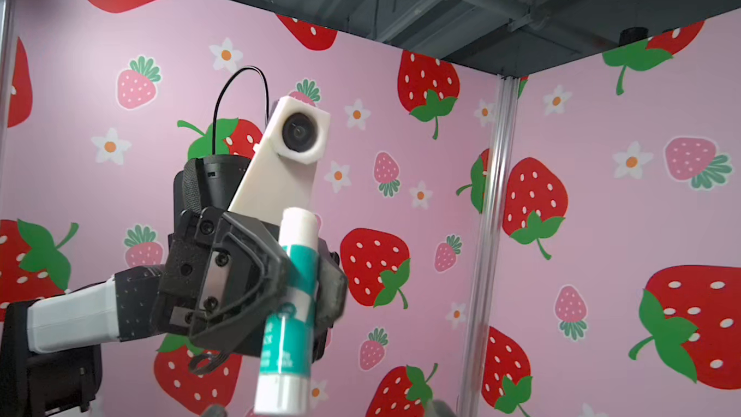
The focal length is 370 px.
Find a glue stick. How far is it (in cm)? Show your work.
Position in the image: (281, 399)
Endpoints: (279, 416), (306, 210)
Size in pixels = sqrt((306 - 279)^2 + (416 - 210)^2) = 208 px
True size: about 8.2 cm
Depth = focal length * true size / size in pixels = 370 * 8.2 / 208 = 14.6 cm
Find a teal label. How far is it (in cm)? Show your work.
Position in the image: (288, 326)
Endpoints: (284, 372), (296, 245)
Size in pixels = sqrt((296 - 284)^2 + (372 - 245)^2) = 128 px
True size: about 5.1 cm
Depth = focal length * true size / size in pixels = 370 * 5.1 / 128 = 14.7 cm
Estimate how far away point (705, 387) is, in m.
0.51
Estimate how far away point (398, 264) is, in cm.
82.6
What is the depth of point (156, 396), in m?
0.68
